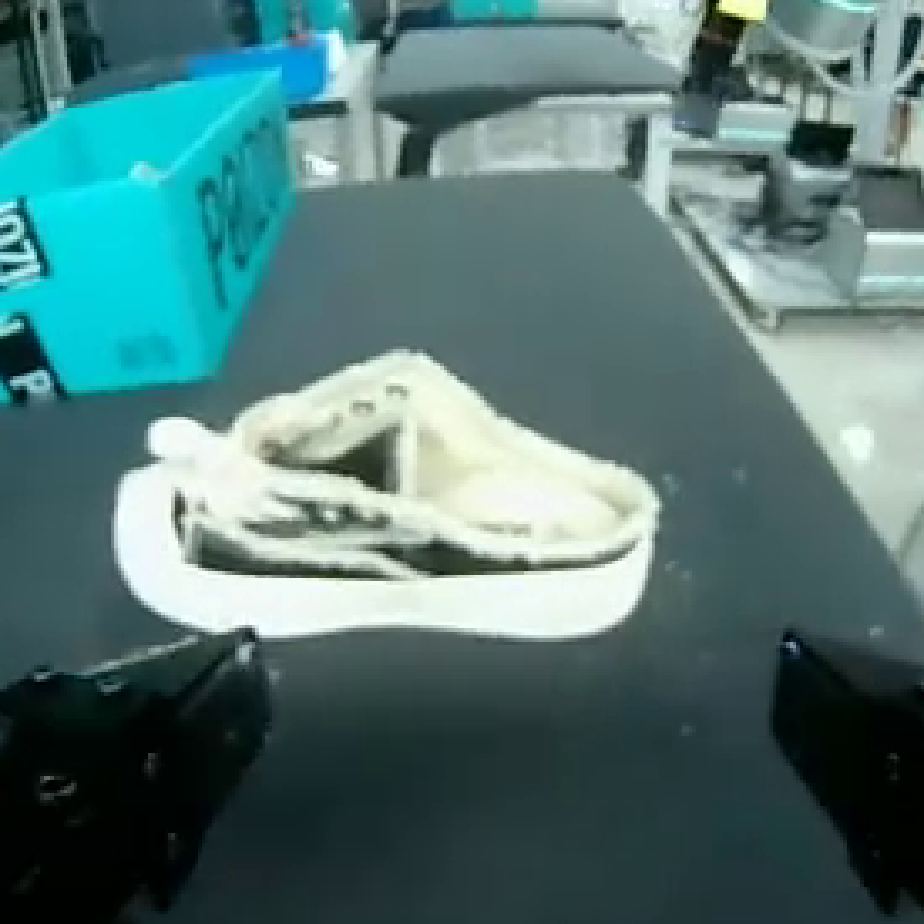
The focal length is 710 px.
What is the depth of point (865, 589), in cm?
32.4
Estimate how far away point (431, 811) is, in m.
0.243
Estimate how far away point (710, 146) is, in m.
3.069
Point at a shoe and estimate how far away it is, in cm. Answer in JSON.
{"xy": [367, 502], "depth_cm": 26.2}
